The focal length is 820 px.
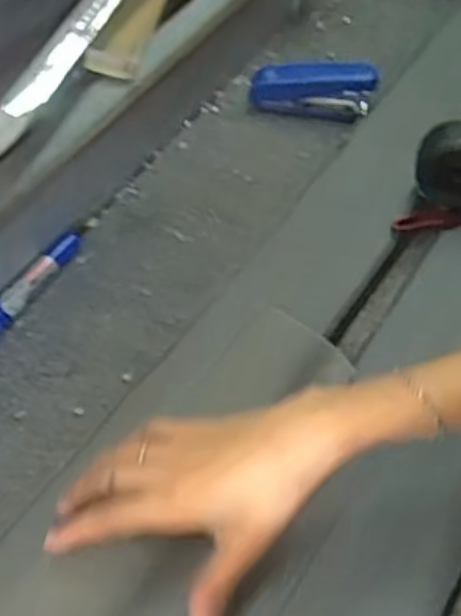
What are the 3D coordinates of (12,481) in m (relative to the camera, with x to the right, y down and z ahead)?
(-0.141, 0.112, 0.526)

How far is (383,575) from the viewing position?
48.7cm

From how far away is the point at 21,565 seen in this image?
457mm

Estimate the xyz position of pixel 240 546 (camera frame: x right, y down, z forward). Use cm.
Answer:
(0.5, 12.3, 42.7)

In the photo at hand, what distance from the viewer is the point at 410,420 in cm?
43.0

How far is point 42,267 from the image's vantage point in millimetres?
627

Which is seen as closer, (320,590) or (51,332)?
(320,590)

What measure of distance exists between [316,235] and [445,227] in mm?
104

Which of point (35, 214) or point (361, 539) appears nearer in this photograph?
point (361, 539)

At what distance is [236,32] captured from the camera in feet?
2.60

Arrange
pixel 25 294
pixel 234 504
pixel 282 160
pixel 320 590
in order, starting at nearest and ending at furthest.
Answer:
pixel 234 504 < pixel 320 590 < pixel 25 294 < pixel 282 160

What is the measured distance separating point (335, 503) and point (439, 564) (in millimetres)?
74

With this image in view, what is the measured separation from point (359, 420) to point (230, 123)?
0.41 meters

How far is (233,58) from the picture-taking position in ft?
2.62

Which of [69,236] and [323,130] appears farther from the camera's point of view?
[323,130]

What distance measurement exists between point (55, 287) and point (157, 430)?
193 mm

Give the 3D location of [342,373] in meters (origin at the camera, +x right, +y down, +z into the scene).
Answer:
(0.075, 0.044, 0.556)

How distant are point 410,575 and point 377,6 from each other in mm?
621

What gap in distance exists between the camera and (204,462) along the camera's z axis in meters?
0.44

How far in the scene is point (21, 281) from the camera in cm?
59.8

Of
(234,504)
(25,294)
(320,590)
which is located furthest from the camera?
(25,294)

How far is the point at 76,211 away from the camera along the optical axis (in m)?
0.67

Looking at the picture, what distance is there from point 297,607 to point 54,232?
0.35m
